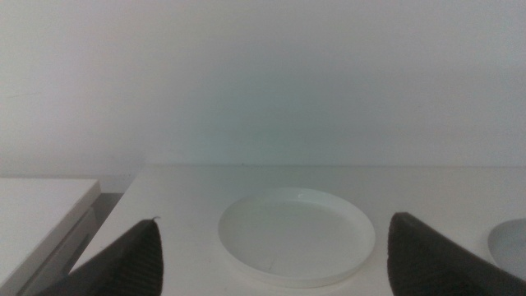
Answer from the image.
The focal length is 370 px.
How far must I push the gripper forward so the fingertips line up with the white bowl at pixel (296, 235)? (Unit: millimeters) approximately 292 millimeters
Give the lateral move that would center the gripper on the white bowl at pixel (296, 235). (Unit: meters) right 0.038 meters
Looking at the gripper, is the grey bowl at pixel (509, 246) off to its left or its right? right
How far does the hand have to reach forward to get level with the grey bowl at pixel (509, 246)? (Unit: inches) approximately 10.7 inches
